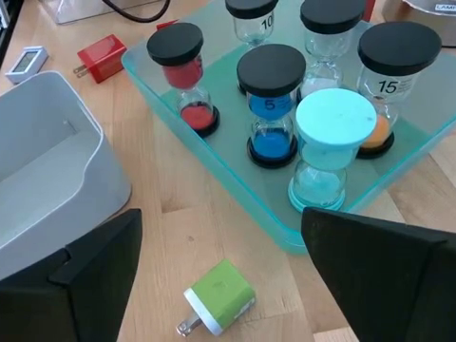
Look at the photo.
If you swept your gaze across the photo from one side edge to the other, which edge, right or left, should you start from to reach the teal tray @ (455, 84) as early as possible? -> right
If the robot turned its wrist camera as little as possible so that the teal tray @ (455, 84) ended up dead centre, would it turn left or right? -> right
